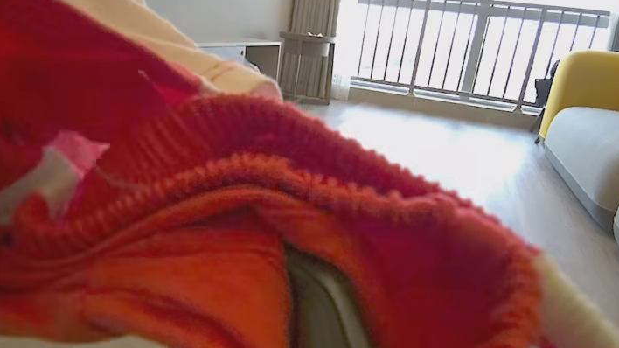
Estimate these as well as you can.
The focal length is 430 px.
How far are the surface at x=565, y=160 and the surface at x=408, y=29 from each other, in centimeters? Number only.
177.2
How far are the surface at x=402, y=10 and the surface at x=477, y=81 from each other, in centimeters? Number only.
79.1
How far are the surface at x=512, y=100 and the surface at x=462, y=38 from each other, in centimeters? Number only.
58.5
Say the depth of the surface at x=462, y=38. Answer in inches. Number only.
127.9
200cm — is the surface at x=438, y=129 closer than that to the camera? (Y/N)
N.
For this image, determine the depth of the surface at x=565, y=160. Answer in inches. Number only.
78.0
